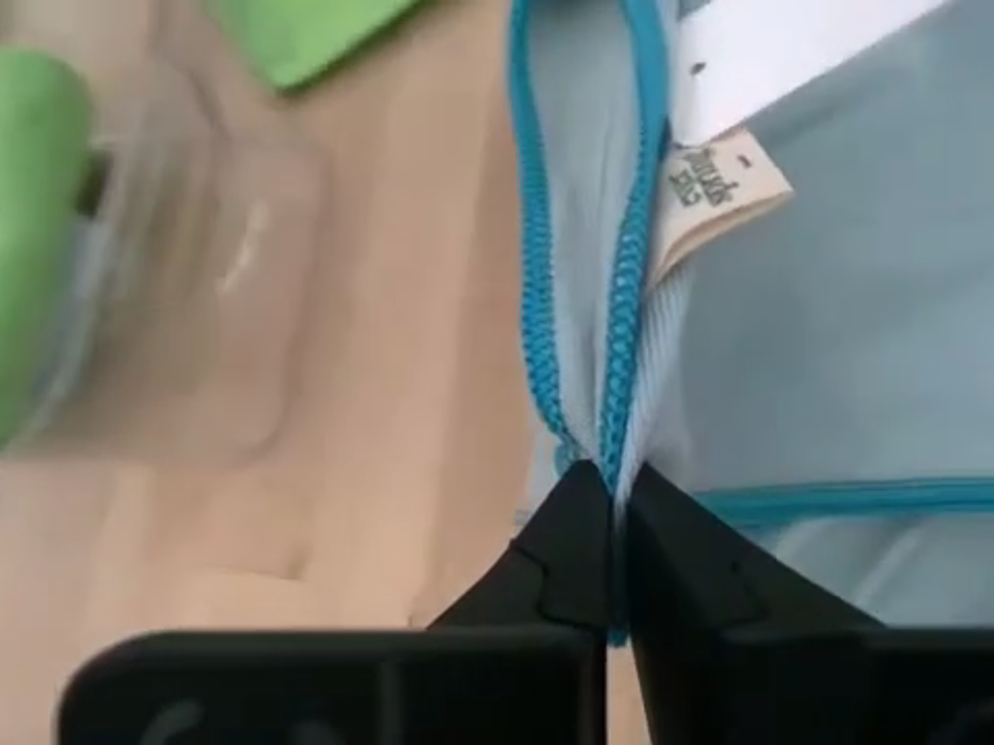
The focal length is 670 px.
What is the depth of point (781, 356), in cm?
22.6
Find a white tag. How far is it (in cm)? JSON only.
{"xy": [758, 48], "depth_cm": 10.7}
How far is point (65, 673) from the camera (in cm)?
25.8
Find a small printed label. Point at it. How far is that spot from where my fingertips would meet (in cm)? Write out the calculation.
Where the fingertips would meet: at (612, 495), depth ≈ 11.0 cm
Small printed label: at (721, 179), depth ≈ 10.1 cm
Forward = object depth - fingertip depth = 10.1 - 11.0 = -0.9 cm
Right of the fingertips ≈ 1.6 cm
Down from the fingertips ≈ -4.9 cm
Total distance = √(forward² + right² + down²) = √((-0.9)² + 1.6² + (-4.9)²) = 5.2 cm
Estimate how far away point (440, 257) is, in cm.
26.4
